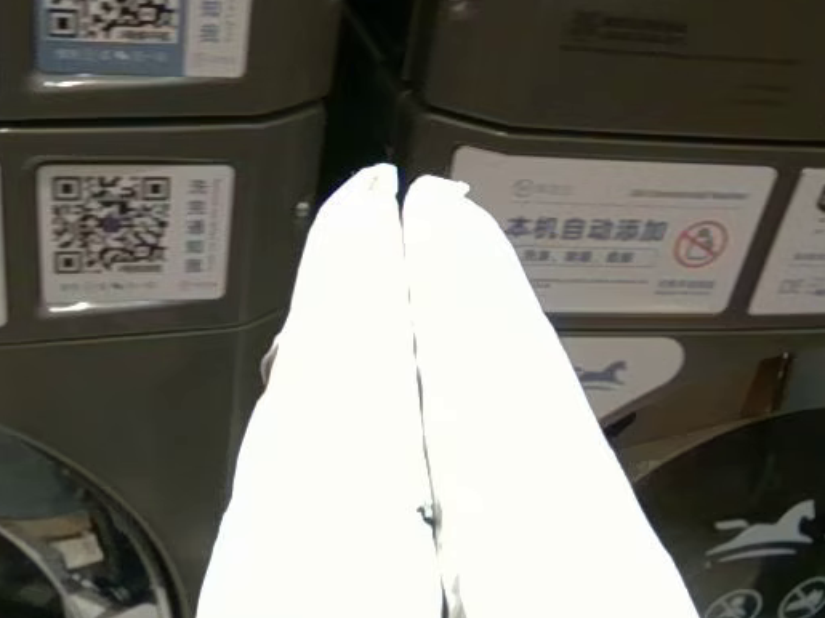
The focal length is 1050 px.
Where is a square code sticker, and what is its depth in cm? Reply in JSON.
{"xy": [135, 218], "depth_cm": 56.6}
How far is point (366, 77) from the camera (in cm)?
62.4
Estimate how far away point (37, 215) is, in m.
0.552
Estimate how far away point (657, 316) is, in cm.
65.7
